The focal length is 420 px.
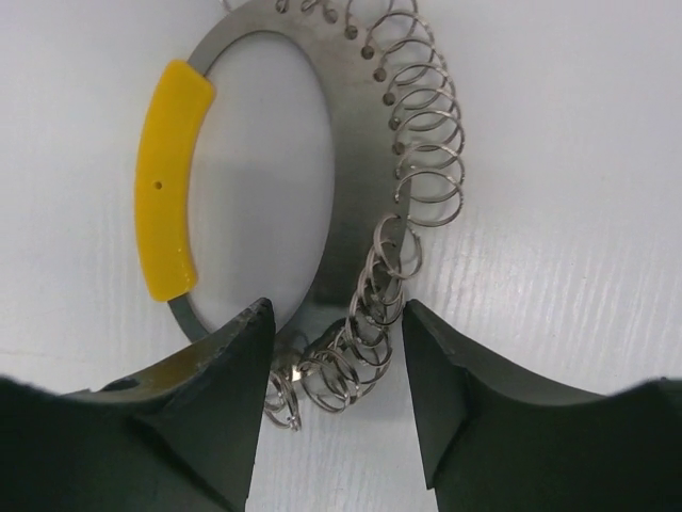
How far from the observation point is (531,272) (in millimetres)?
149

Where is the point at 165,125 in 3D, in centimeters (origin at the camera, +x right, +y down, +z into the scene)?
(-5.8, -4.4, 13.6)

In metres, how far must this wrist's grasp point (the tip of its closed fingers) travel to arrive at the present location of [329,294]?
0.006

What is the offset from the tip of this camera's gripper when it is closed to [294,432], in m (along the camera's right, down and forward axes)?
(-0.017, 0.049, 0.009)

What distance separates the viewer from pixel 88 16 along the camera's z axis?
13.4 cm

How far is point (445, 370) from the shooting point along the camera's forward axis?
8.7cm

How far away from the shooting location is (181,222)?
144 millimetres

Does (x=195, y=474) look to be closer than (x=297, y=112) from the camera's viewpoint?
Yes

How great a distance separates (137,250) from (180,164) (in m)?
0.033

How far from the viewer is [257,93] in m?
0.138

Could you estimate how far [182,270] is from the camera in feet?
0.480

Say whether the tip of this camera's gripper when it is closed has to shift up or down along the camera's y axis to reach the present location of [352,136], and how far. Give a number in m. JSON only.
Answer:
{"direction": "up", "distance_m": 0.059}

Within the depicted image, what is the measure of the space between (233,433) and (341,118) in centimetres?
10.0

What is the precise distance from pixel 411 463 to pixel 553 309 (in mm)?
80

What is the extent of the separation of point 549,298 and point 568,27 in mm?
92

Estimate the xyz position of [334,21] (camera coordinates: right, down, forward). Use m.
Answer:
(-0.003, -0.077, 0.133)

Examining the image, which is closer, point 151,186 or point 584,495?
point 584,495

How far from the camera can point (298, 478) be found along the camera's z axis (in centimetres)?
16.2

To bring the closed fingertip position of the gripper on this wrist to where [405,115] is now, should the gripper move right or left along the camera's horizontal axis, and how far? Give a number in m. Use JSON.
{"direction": "right", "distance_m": 0.022}

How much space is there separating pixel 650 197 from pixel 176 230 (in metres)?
0.166

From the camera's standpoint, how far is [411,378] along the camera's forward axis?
0.126m

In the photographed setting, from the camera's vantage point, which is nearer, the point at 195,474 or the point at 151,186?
the point at 195,474

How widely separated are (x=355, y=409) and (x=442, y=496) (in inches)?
2.69

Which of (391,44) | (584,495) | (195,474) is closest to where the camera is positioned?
(584,495)

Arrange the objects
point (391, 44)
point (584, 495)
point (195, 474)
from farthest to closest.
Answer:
point (391, 44) → point (195, 474) → point (584, 495)

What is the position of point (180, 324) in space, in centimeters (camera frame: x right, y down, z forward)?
(-5.9, 2.4, 15.0)

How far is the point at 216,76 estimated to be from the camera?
0.450 feet
